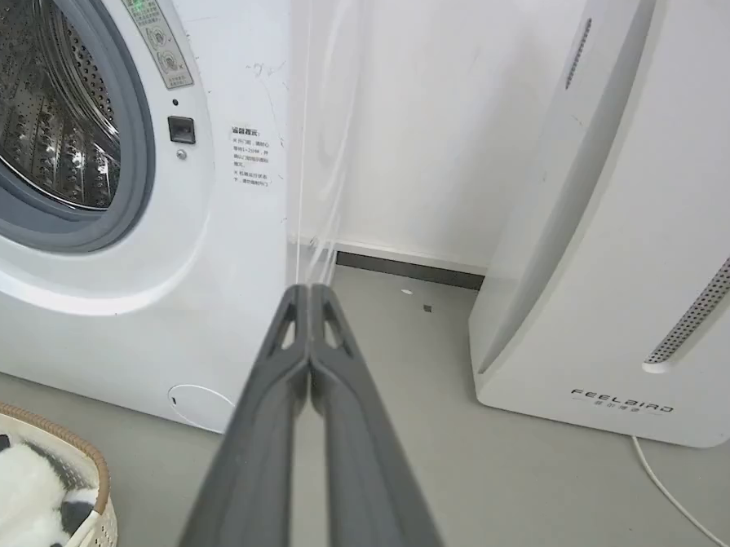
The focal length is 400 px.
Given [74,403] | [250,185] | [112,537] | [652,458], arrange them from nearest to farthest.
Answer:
1. [250,185]
2. [112,537]
3. [74,403]
4. [652,458]

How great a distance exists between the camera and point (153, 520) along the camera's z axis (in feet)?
1.630

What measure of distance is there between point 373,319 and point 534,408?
0.337 m

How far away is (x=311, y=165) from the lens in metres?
0.403

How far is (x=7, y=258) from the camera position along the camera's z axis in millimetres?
448

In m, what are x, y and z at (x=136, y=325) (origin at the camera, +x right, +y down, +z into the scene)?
(-0.278, 0.064, 0.453)

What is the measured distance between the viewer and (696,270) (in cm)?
49.9

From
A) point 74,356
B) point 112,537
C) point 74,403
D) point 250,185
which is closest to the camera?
point 250,185

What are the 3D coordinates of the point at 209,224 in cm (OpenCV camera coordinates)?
(-14.3, -4.6, 35.3)

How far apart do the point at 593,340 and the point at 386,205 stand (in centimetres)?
46.9

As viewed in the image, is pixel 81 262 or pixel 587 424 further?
pixel 587 424

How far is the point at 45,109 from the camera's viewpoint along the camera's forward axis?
1.620ft

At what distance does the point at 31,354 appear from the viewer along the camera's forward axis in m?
0.538

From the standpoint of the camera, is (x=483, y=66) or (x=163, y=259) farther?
(x=483, y=66)

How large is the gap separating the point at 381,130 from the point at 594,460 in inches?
26.56

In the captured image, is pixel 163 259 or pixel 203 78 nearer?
pixel 203 78

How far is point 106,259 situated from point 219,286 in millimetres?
157

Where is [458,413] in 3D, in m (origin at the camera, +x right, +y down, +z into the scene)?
(0.157, 0.240, 0.718)

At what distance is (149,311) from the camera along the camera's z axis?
1.422 feet

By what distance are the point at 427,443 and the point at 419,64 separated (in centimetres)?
64.6

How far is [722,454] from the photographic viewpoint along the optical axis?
719 mm

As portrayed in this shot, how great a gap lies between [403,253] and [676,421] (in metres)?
0.553

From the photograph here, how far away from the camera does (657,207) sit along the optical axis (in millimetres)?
462
